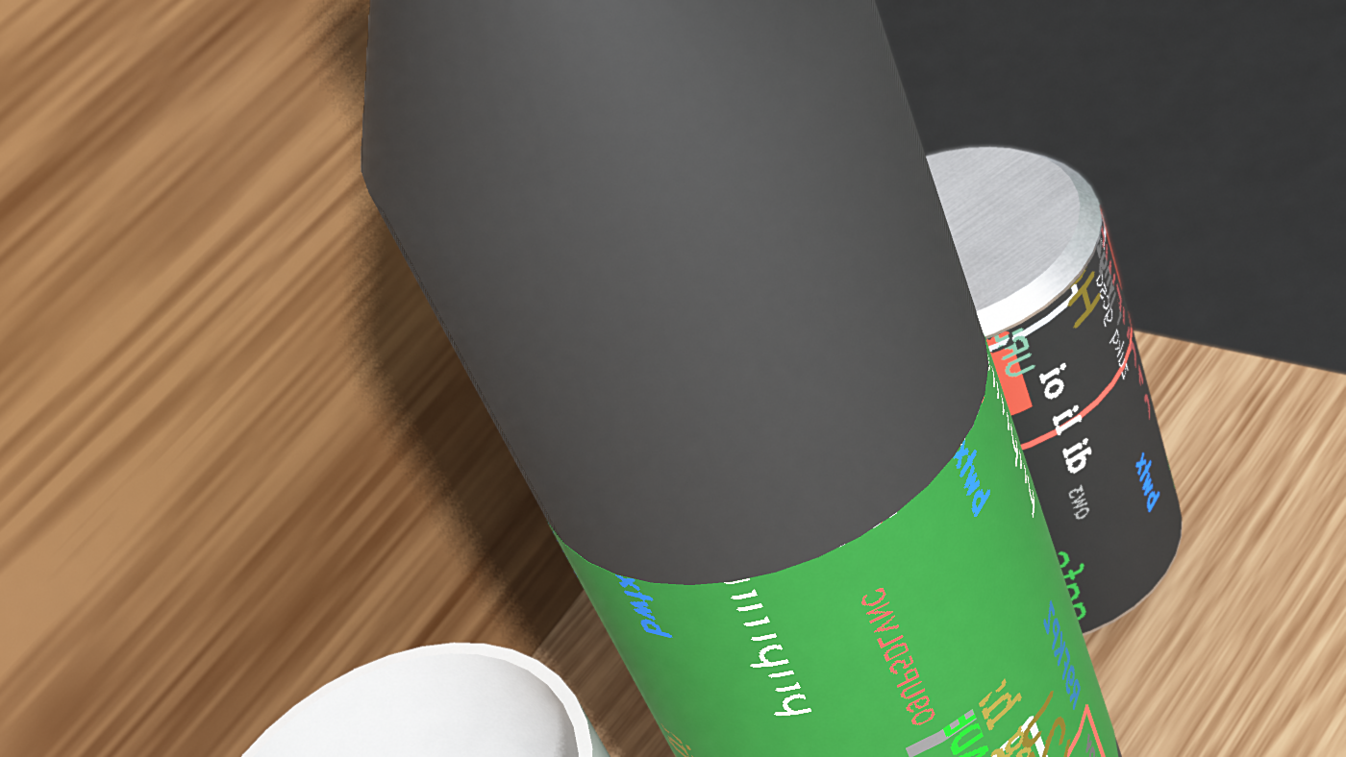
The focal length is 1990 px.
1. Work out how far the spot at pixel x=431, y=247 is from the camera's viewpoint.
30.8 centimeters
2. Now find how far the spot at pixel x=1113, y=237 is from the spot at pixel x=922, y=253.
182.6 centimeters
3. For this image, is the camera closer to the spot at pixel x=416, y=517 or not, when compared with the spot at pixel x=1128, y=233? Answer yes or no.
yes
4. What is the depth value of the spot at pixel x=1113, y=237?
209.8 centimeters
5. How much distance separates the camera from the spot at pixel x=1083, y=728?
40.0 centimeters
6. Given the spot at pixel x=922, y=253 and the spot at pixel x=568, y=720, return the one farther from the camera.
the spot at pixel x=568, y=720
7. If you measured straight from the spot at pixel x=1083, y=728 to the spot at pixel x=1128, y=233 with a ruler, what would you get?
175.4 centimeters
